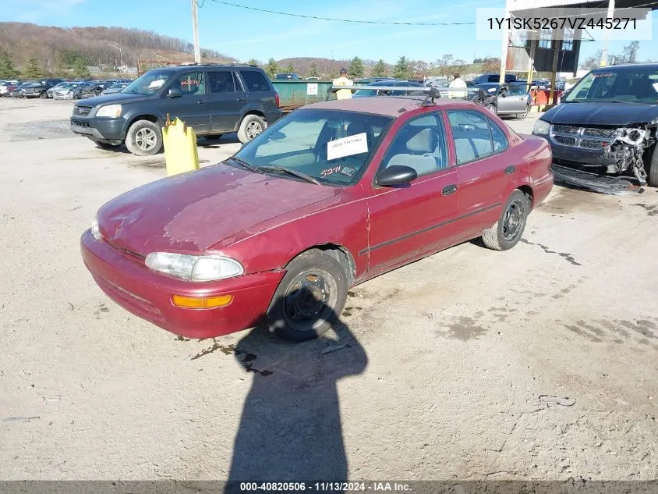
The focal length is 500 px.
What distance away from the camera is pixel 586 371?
10.5ft

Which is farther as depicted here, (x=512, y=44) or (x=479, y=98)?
(x=512, y=44)

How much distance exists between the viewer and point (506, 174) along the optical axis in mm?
4858

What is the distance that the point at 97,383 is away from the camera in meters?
3.04

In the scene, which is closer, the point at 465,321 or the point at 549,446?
the point at 549,446

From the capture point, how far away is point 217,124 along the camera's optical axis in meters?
11.7

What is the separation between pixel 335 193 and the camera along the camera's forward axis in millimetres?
3559

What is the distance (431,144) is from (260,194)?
165cm

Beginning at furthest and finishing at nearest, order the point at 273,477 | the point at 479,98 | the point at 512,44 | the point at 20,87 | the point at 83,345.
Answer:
the point at 20,87 > the point at 512,44 > the point at 479,98 > the point at 83,345 > the point at 273,477

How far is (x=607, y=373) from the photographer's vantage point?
319cm

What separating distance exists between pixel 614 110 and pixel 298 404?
286 inches

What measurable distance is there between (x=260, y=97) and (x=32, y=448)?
36.0 feet

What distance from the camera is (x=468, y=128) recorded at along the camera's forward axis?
4.66 metres

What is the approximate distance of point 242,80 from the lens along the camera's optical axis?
1227cm

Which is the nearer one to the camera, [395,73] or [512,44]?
[512,44]

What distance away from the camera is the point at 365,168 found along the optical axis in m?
3.74

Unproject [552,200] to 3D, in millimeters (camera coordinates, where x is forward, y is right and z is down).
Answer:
(7697, 3451, -723)

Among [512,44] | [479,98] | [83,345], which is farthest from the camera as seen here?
[512,44]

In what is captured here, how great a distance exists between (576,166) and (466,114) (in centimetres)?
443

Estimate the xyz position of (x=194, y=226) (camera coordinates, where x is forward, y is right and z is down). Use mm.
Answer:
(3165, -854, -129)

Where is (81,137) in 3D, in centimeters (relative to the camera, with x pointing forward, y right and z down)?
(1426, -708, -312)

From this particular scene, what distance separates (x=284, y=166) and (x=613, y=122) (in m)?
5.80

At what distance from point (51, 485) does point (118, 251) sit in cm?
147
